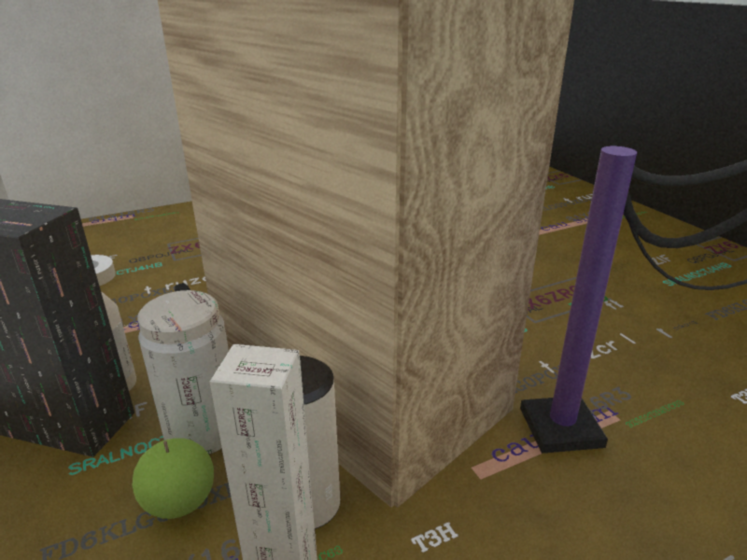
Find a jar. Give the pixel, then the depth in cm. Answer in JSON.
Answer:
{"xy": [184, 363], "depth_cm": 45.0}

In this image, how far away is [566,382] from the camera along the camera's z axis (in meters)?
0.495

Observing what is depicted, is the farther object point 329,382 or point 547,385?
point 547,385

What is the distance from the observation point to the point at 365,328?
39.6 centimetres

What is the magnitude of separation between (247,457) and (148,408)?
29.1cm

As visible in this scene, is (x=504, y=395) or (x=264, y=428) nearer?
(x=264, y=428)

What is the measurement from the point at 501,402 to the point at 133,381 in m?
0.376

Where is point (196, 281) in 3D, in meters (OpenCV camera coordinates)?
(-0.246, 0.002, 0.786)

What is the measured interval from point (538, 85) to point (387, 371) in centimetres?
22.2

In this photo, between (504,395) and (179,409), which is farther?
(504,395)

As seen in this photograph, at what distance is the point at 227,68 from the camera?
40.8 centimetres

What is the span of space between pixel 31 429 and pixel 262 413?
336 millimetres

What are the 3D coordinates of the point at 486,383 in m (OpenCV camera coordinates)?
(0.099, 0.090, 0.494)

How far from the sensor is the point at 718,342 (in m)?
0.654

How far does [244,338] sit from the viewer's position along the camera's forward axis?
21.67 inches

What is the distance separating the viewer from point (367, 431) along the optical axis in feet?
1.454

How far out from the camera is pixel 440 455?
0.479 metres

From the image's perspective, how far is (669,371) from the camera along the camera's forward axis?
0.607 metres
